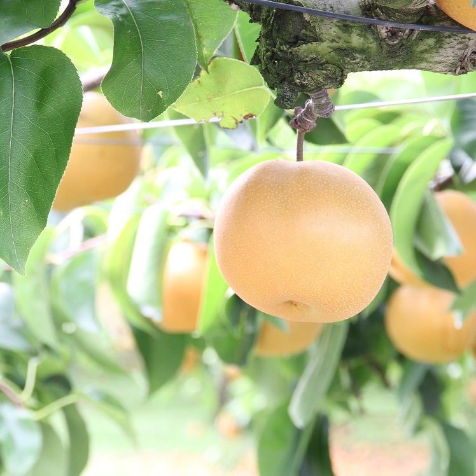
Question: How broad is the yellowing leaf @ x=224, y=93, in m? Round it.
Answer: 0.04 m

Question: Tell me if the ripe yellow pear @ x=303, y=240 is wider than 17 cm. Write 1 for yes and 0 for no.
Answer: 0

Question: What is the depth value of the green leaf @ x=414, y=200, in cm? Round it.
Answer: 76 cm

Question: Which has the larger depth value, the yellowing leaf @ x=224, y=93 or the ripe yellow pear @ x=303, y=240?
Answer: the yellowing leaf

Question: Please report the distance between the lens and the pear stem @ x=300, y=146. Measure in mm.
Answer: 500 mm

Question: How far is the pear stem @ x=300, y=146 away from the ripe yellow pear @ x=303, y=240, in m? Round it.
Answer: 0.06 m

